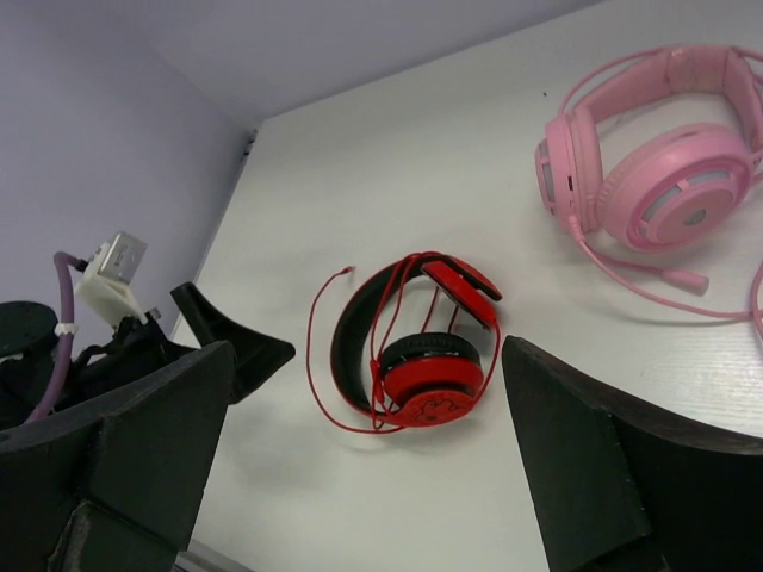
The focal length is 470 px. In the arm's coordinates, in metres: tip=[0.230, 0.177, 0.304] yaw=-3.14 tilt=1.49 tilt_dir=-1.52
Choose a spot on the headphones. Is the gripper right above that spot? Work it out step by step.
Headphones: pixel (417, 346)
Going straight down, the gripper lands at: (592, 496)
Error right in the picture ≈ -0.092 m
Error up in the picture ≈ 0.113 m
Picture right, in the arm's axes = (cos(yaw), sin(yaw)) = (cos(-3.14), sin(-3.14)) = (-1.000, -0.002)
Picture up, in the arm's axes = (-sin(yaw), cos(yaw)) = (0.002, -1.000)
Move = error right · picture right + error up · picture up = -0.092 · (-1.000, -0.002) + 0.113 · (0.002, -1.000) = (0.092, -0.113) m
Target = tip + move = (0.230, 0.177) + (0.092, -0.113) = (0.322, 0.064) m
Distance to move = √(0.092² + (-0.113)²) = 0.146 m
Lined up (within 0.02 m)? 0.146 ≥ 0.02, so no
